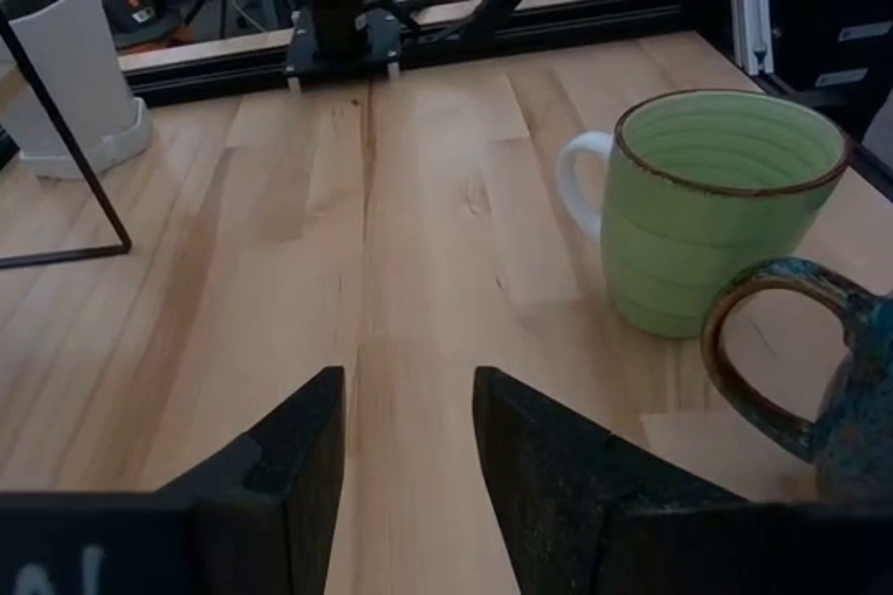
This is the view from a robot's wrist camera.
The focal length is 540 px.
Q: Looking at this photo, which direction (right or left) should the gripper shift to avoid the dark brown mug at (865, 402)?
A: left
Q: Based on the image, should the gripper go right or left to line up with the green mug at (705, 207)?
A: right
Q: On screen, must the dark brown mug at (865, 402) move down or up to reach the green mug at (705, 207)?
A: up
